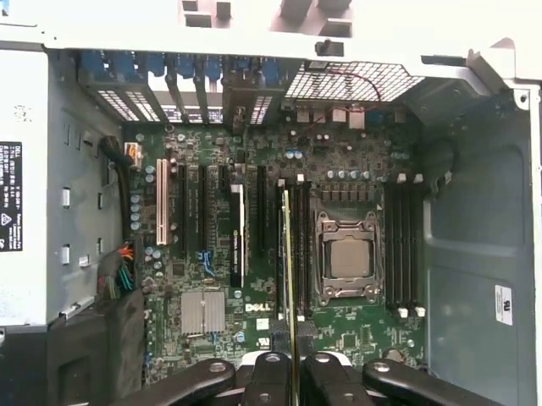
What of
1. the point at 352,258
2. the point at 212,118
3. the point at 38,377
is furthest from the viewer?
the point at 352,258

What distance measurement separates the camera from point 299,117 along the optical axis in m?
0.35

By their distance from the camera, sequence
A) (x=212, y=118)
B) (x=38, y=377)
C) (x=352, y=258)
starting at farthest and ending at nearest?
(x=352, y=258), (x=212, y=118), (x=38, y=377)

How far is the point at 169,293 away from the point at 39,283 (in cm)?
15.7

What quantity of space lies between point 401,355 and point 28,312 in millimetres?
359

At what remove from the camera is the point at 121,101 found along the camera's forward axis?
278 millimetres

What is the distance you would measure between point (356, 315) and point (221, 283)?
15.3 centimetres

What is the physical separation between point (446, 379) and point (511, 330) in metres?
0.12

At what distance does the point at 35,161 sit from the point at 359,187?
11.74 inches

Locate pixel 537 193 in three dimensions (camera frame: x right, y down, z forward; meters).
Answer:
(0.192, -0.011, 0.238)

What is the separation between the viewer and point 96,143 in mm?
277

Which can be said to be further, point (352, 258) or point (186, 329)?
point (352, 258)

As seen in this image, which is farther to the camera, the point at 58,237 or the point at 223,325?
the point at 223,325

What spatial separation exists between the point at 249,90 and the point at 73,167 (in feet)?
0.45

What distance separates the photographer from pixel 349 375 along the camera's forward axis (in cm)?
10.7

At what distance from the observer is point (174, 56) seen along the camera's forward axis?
0.23 meters

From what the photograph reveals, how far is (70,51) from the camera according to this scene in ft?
0.74

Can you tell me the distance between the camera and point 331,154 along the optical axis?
37.2cm

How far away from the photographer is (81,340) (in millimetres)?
211

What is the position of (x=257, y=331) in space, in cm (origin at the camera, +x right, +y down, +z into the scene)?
(-1.2, 13.2, 35.7)

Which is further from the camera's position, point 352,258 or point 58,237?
point 352,258

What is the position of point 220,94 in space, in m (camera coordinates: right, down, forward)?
(-0.039, -0.091, 0.269)

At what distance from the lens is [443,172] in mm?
353
